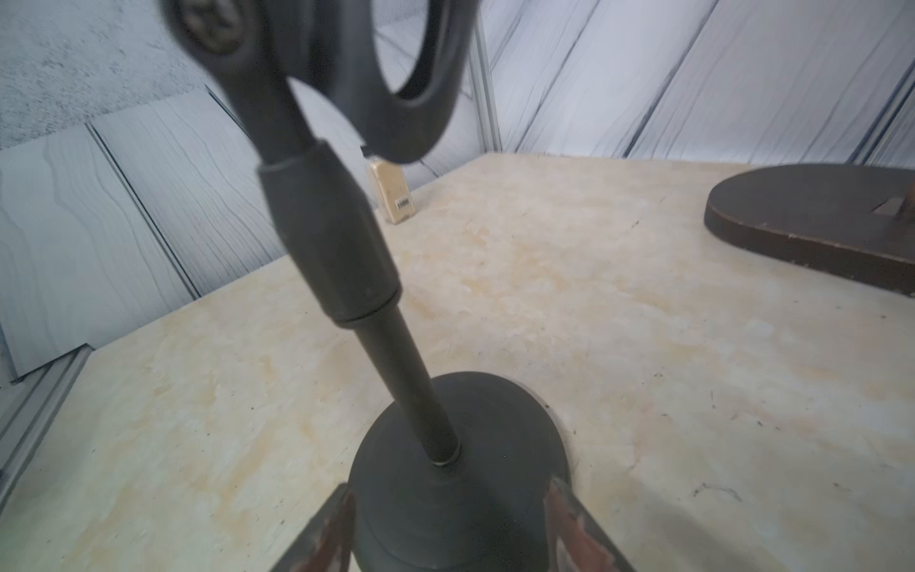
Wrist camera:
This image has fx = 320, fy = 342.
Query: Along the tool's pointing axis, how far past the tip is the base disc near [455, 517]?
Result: Around 2.3 centimeters forward.
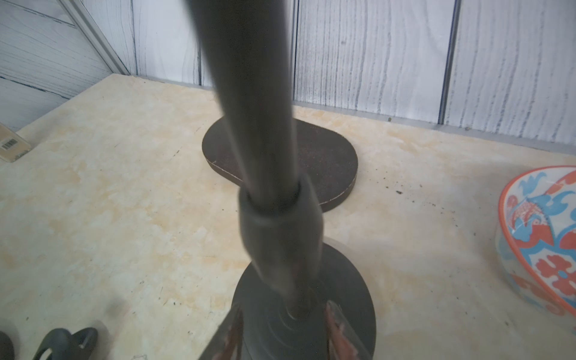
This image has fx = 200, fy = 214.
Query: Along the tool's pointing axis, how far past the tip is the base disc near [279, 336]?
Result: Around 2.1 centimeters forward.
